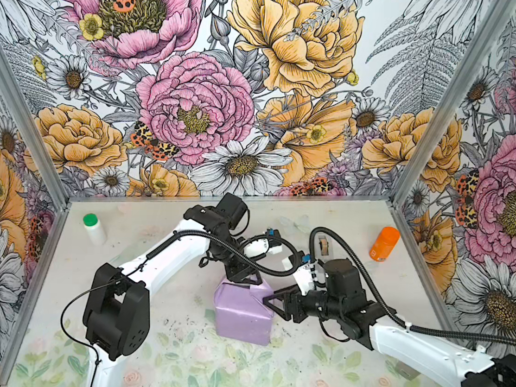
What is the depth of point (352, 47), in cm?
90.5
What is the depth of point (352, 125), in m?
1.072
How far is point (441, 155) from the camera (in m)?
1.056
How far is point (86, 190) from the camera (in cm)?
126.3
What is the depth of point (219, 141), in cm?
110.8
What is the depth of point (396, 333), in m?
0.578
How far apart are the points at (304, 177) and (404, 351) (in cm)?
76.3
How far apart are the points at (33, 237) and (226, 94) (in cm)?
73.1
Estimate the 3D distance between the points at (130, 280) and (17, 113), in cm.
74.0
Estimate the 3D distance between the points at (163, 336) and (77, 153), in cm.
65.2
